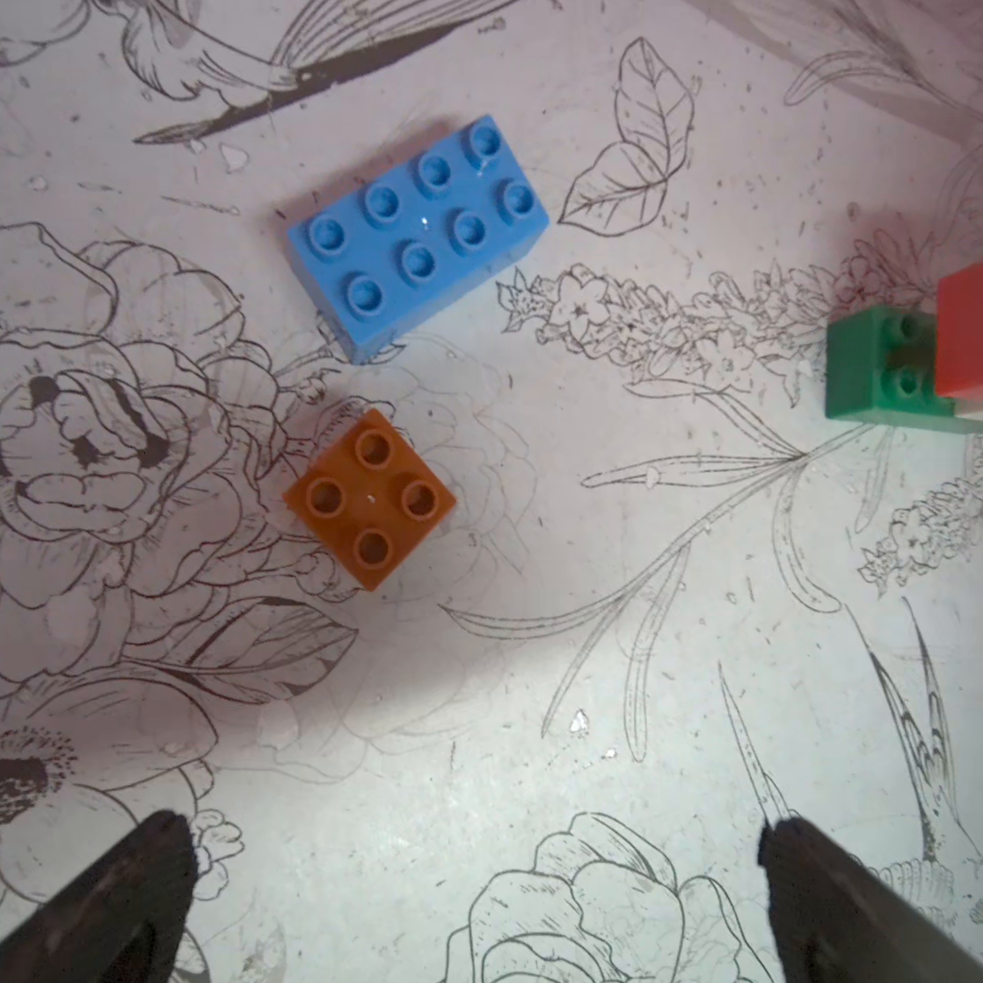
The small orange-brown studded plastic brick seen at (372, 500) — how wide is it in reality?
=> Just about 1.2 in.
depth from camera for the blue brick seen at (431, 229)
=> Somewhere near 6.1 in.
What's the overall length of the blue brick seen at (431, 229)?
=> That's around 2.5 in.
